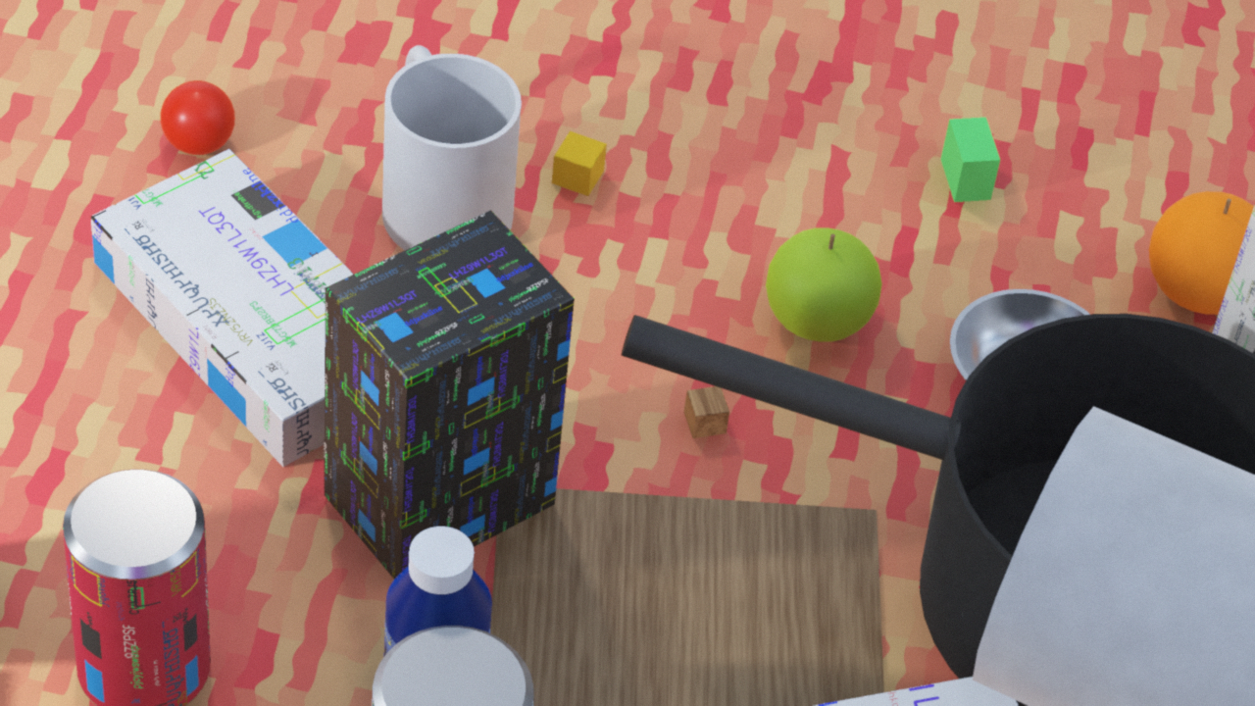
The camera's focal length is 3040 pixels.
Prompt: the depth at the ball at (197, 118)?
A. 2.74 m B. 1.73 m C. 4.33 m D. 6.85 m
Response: B

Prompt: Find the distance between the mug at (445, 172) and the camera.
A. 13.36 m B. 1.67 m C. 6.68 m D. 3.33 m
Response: B

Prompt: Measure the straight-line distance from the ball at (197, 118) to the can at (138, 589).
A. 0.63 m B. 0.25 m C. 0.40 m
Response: C

